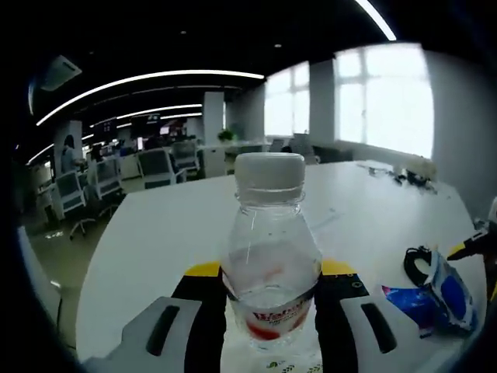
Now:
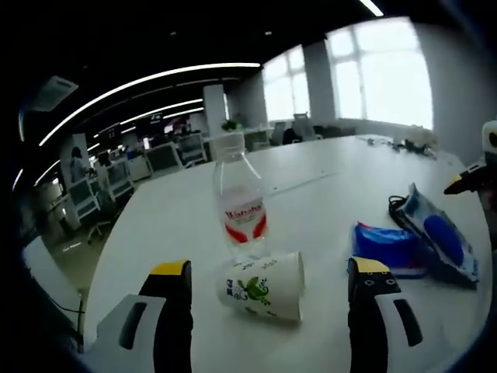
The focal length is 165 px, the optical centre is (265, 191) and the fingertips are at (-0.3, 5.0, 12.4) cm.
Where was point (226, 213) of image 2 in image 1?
[254, 314]
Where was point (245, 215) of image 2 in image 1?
[287, 314]
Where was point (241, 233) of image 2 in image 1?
[273, 331]
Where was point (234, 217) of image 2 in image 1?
[270, 318]
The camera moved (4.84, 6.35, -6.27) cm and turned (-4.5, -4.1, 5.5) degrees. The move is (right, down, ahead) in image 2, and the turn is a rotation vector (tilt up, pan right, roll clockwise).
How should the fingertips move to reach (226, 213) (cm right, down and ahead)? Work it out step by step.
In image 1: (254, 314)
Lens distortion: too large to triangulate
Estimated depth ≈ 15.9 cm
Right of the camera = (x − centre x) × depth ÷ focal length = (226 − 265) × 15.9 ÷ 165 = -3.8 cm
Down from the camera = (y − centre y) × depth ÷ focal length = (213 − 191) × 15.9 ÷ 165 = 2.1 cm
Offset = (right, down, depth) − fingertips = (-3.8, 2.1, 15.9) − (-0.3, 5.0, 12.4) = (-3.5, -2.9, 3.5) cm
Between the fingers? no
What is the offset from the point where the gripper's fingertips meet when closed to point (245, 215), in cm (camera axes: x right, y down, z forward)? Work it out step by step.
In image 1: (287, 314)
Lens distortion: too large to triangulate
Estimated depth ≈ 16.3 cm
Right of the camera = (x − centre x) × depth ÷ focal length = (245 − 265) × 16.3 ÷ 165 = -2.0 cm
Down from the camera = (y − centre y) × depth ÷ focal length = (215 − 191) × 16.3 ÷ 165 = 2.4 cm
Offset = (right, down, depth) − fingertips = (-2.0, 2.4, 16.3) − (-0.3, 5.0, 12.4) = (-1.7, -2.6, 3.9) cm
Between the fingers? no
